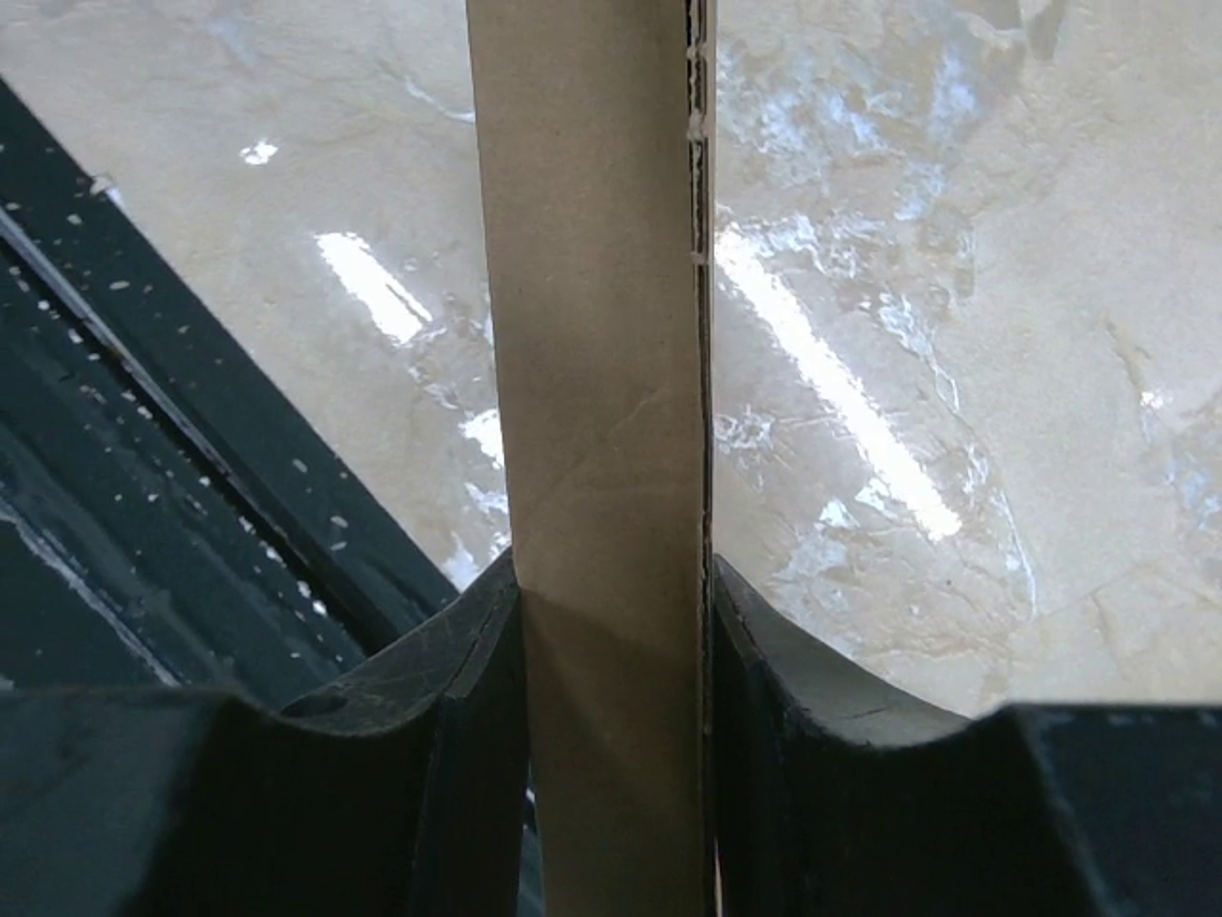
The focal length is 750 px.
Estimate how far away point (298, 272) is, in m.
0.258
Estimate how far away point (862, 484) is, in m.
0.266
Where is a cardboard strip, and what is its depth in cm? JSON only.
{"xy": [592, 86], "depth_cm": 10.1}
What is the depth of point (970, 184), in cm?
24.8
